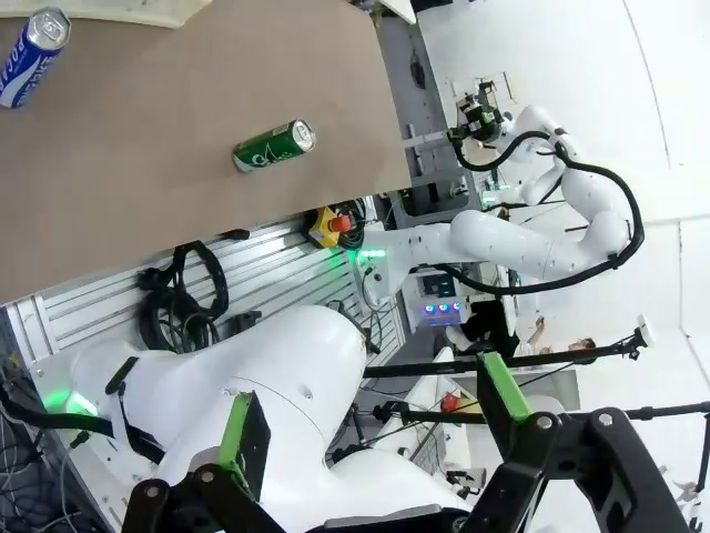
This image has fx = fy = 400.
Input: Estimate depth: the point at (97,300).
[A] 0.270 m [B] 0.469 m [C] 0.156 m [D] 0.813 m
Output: [B]
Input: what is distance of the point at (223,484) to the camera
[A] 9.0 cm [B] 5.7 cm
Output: [A]
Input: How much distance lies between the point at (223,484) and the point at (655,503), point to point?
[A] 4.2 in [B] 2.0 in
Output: [A]
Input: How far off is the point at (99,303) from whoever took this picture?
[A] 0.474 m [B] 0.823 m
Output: [A]
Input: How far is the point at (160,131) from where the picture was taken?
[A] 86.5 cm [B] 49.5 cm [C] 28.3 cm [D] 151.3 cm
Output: [B]
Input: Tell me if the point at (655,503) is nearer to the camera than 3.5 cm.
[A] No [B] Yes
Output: [A]
